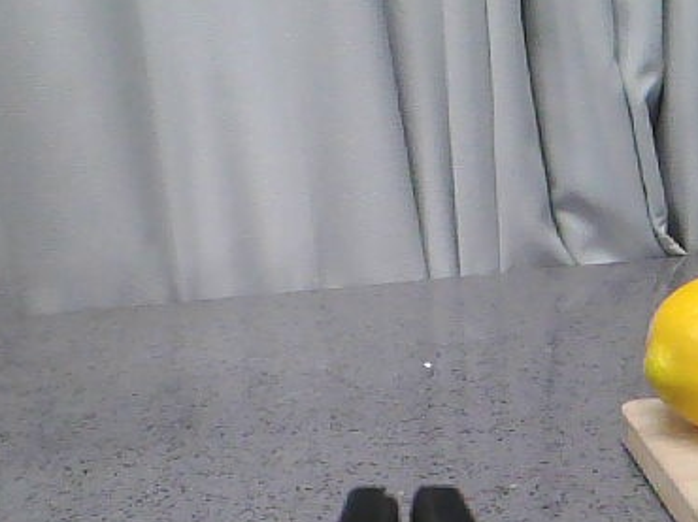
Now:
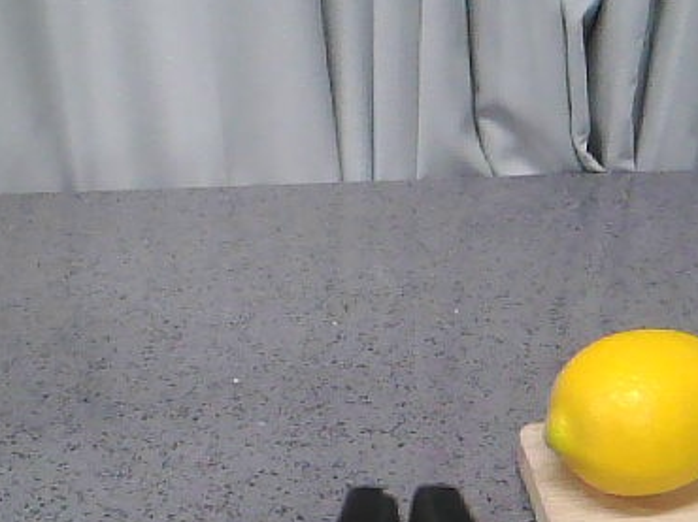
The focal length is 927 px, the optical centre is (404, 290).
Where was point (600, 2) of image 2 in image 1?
[662, 87]
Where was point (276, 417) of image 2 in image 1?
[373, 427]
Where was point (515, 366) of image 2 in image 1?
[613, 382]
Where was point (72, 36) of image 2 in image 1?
[180, 158]
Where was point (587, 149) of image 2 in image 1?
[667, 232]
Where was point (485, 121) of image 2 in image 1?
[563, 214]
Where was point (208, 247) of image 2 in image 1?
[303, 326]
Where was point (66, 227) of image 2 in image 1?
[172, 323]
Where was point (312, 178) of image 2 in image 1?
[401, 277]
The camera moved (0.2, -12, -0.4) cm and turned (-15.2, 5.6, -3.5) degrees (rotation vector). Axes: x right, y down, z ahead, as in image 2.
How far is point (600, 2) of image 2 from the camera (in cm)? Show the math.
Same point in image 1: (662, 87)
Lens distortion: small
Corrected for the turn = (662, 87) rotated by (15.2, -5.6, 3.5) degrees = (607, -169)
Parallax in y = -169 - 2 = -171 px
Pixels from centre = -169 - 290 = -459 px
Depth = (focal length * move down - pixels from centre * move ahead) / parallax = (927 * (-12) - (-459) * (-0.4)) / (-171) = (-11124 - 183.6) / (-171) = -11307.6 / (-171) = 66.1 cm
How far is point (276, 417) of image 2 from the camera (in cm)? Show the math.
Same point in image 1: (373, 427)
Lens distortion: small
Corrected for the turn = (373, 427) rotated by (15.2, -5.6, 3.5) degrees = (281, 175)
Parallax in y = 175 - 417 = -242 px
Pixels from centre = 175 - 290 = -115 px
Depth = (focal length * move down - pixels from centre * move ahead) / parallax = (927 * (-12) - (-115) * (-0.4)) / (-242) = (-11124 - 46) / (-242) = -11170 / (-242) = 46.2 cm
